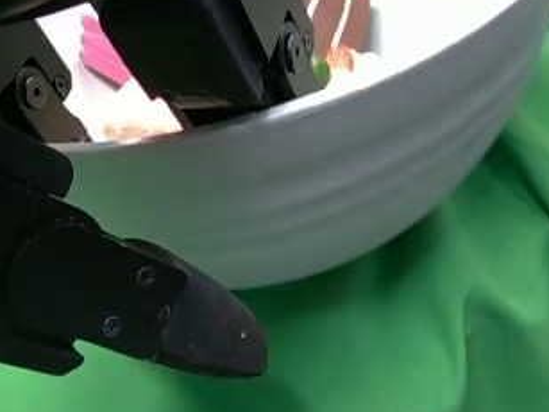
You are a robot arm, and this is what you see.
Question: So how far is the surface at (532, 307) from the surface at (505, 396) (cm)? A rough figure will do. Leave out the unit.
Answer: 3

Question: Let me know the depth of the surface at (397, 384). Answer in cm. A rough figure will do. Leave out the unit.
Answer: 19

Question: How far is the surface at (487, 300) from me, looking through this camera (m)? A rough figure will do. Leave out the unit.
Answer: 0.21

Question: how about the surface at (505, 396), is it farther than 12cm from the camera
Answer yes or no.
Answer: Yes.

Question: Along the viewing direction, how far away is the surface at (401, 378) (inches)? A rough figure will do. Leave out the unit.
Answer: 8

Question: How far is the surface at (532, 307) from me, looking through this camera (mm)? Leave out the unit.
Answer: 209

